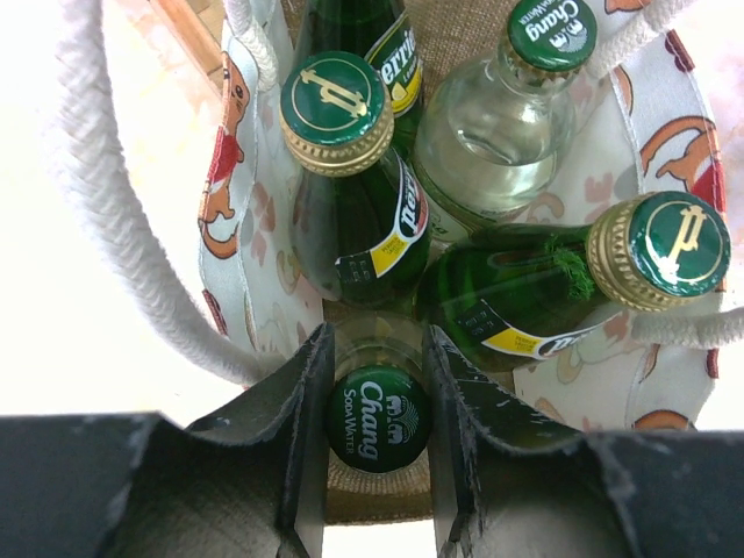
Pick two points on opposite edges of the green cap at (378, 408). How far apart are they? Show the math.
True size ≈ 2.5 cm
Edges: (378, 365), (378, 472)
Size in the image = 472 - 365 = 107 px
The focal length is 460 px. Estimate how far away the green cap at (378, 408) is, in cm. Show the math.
Distance = focal length * true size / size in the image = 460 * 2.5 / 107 = 10.7 cm
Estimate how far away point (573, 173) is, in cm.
21.1
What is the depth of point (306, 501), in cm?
8.4
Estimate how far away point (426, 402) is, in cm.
11.1
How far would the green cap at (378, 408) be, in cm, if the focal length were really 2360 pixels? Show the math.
Distance = focal length * true size / size in the image = 2360 * 2.5 / 107 = 55.1 cm
